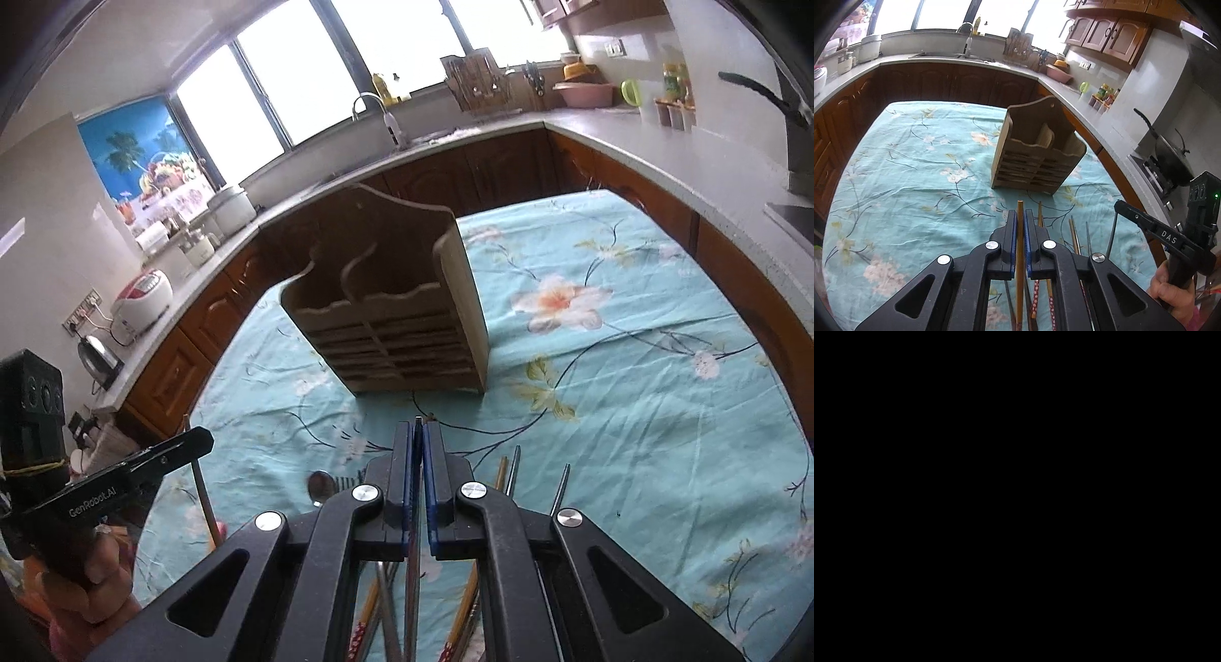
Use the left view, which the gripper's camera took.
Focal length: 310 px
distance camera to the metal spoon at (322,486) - 25.3 cm
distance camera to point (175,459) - 14.0 cm
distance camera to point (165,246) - 129.7 cm
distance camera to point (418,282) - 26.6 cm
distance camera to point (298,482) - 27.2 cm
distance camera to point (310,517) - 7.0 cm
